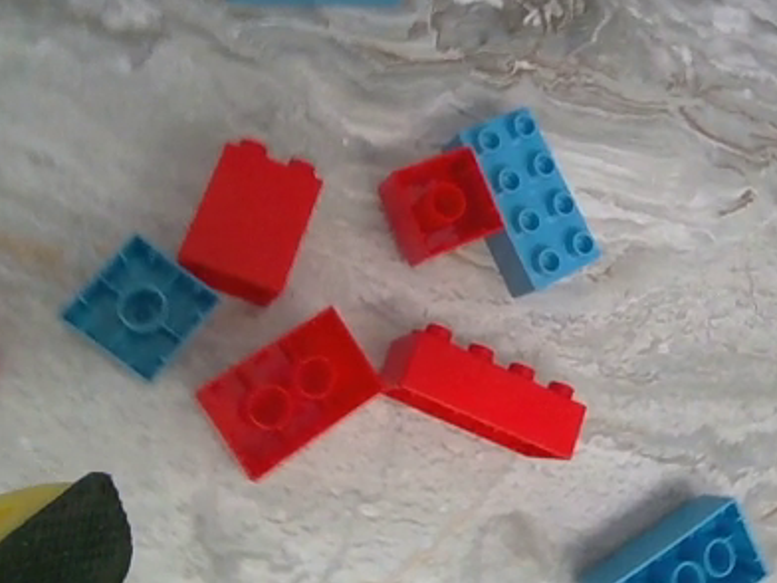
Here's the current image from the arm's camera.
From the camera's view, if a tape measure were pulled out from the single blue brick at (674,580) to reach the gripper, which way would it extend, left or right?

Left.

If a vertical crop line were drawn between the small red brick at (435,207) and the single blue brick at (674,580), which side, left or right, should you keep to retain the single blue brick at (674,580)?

Right.

